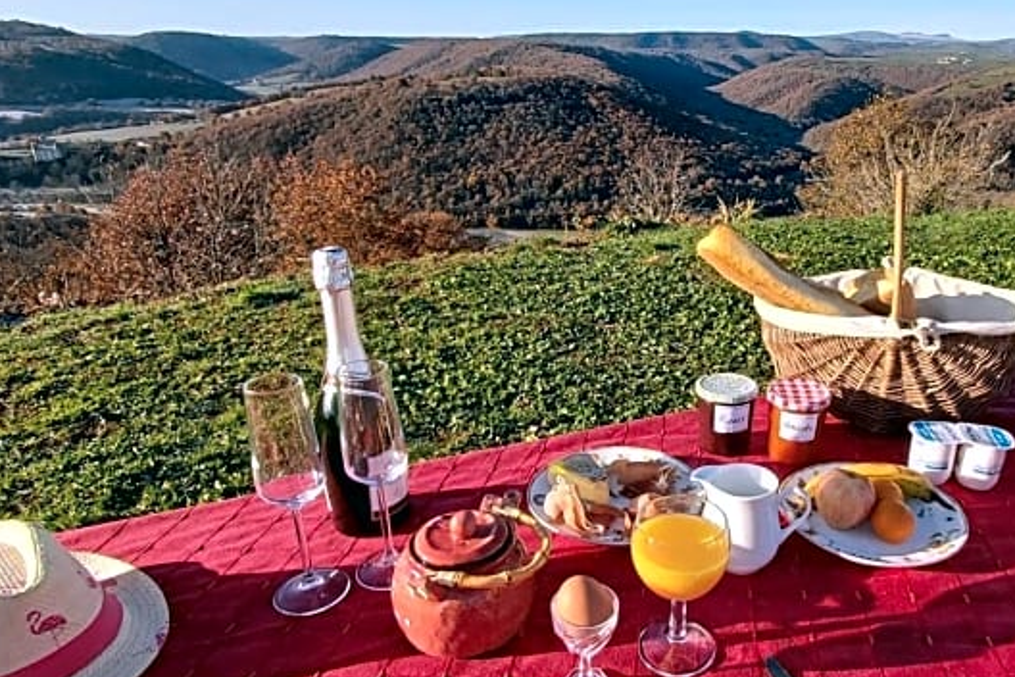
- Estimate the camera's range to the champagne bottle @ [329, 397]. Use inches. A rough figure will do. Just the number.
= 34
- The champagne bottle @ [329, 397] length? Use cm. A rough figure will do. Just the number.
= 26
